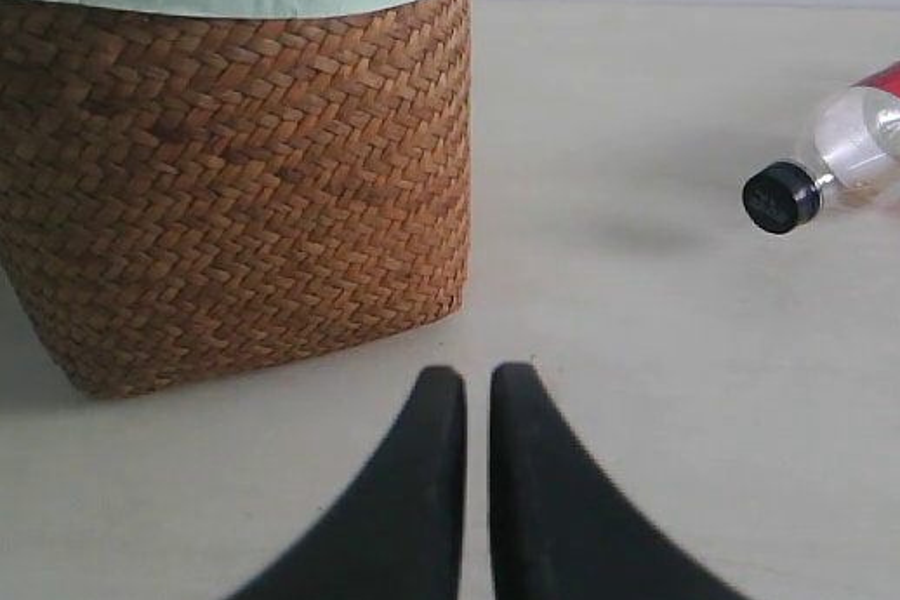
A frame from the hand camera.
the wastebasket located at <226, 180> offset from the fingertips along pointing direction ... 6.3 inches
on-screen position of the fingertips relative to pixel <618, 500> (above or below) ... above
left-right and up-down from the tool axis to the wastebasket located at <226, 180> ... 3.2 inches left, 0.9 inches down
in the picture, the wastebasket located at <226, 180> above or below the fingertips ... above
